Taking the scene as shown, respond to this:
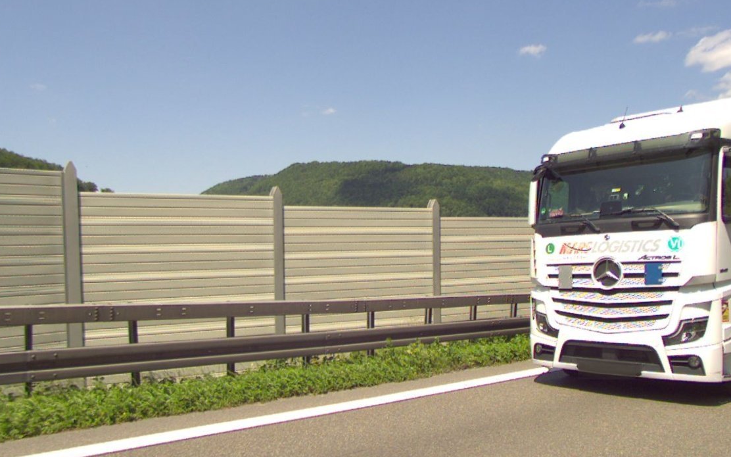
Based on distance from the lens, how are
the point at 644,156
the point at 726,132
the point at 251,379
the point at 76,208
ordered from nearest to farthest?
the point at 251,379
the point at 726,132
the point at 644,156
the point at 76,208

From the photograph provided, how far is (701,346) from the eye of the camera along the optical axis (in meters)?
7.86

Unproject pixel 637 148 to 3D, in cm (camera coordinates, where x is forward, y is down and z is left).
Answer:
(881, -98, -348)

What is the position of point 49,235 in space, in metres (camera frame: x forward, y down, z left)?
(11.11, 0.11, 5.55)

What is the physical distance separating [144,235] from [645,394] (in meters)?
8.69

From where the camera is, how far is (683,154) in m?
9.72

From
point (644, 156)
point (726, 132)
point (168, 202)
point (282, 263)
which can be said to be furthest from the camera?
point (282, 263)

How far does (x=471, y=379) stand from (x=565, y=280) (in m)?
1.84

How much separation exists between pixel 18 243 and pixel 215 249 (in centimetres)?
355

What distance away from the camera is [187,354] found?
752cm

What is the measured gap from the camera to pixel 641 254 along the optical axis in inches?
330

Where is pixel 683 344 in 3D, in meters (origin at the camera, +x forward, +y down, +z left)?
(7.97, 1.34, -3.76)

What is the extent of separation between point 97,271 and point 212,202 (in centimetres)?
251

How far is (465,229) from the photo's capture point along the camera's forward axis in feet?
52.3

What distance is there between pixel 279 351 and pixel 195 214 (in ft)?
16.3

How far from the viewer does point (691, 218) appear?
315 inches

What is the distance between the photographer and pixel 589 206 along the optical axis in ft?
34.1

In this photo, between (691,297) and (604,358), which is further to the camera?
(691,297)

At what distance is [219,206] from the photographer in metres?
12.8

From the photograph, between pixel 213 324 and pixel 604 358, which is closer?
pixel 604 358

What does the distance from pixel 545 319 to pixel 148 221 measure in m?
7.27

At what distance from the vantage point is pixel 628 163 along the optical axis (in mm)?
10341
